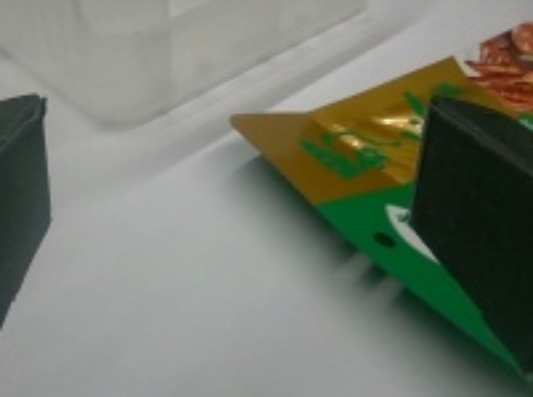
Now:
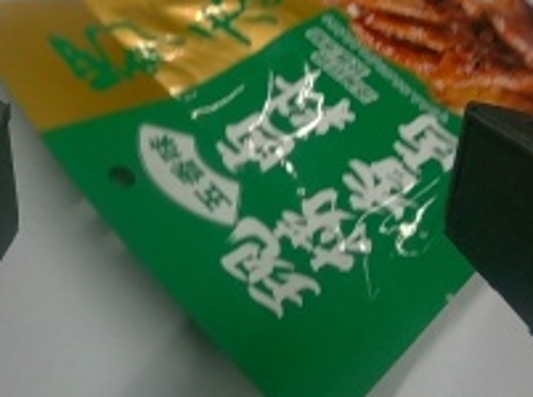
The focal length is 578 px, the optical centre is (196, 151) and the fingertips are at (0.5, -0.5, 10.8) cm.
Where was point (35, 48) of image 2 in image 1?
[292, 147]
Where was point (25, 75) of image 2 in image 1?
[292, 165]
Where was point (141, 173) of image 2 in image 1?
[399, 238]
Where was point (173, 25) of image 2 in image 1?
[387, 132]
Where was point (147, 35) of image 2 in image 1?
[368, 140]
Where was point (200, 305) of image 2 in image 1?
[474, 328]
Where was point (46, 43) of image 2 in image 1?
[297, 144]
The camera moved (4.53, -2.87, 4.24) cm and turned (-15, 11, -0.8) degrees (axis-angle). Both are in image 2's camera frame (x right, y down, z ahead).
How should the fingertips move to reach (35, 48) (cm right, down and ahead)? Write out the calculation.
Same point in image 1: (292, 147)
Lens distortion: small
Without the rotation = (292, 147) rotated by (15, -11, 0.8) degrees = (182, -7)
Shift in x = 182 - 35 = 147 px
Pixels from centre = 182 - 196 = -14 px
Depth = (focal length * move right - pixels from centre * move ahead) / shift = (578 * 4.53 - (-14) * 4.24) / 147 = (2618.34 - (-59.36)) / 147 = 2677.7 / 147 = 18.2 cm
Right of the camera = (x - centre x) * depth / focal length = (35 - 196) * 18.2 / 578 = -5.1 cm
Down from the camera = (y - centre y) * depth / focal length = (48 - 151) * 18.2 / 578 = -3.2 cm
Offset = (right, down, depth) - fingertips = (-5.1, -3.2, 18.2) - (0.5, -0.5, 10.8) = (-5.6, -2.7, 7.4) cm
Is that point where the fingertips would close? no
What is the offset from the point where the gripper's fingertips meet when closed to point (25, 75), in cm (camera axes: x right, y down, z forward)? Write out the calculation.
Same point in image 1: (292, 165)
Lens distortion: small
Without the rotation = (292, 165) rotated by (15, -11, 0.8) degrees = (182, 12)
Shift in x = 182 - 25 = 157 px
Pixels from centre = 182 - 196 = -14 px
Depth = (focal length * move right - pixels from centre * move ahead) / shift = (578 * 4.53 - (-14) * 4.24) / 157 = (2618.34 - (-59.36)) / 157 = 2677.7 / 157 = 17.1 cm
Right of the camera = (x - centre x) * depth / focal length = (25 - 196) * 17.1 / 578 = -5.1 cm
Down from the camera = (y - centre y) * depth / focal length = (75 - 151) * 17.1 / 578 = -2.2 cm
Offset = (right, down, depth) - fingertips = (-5.1, -2.2, 17.1) - (0.5, -0.5, 10.8) = (-5.6, -1.7, 6.3) cm
Is that point where the fingertips would close? no
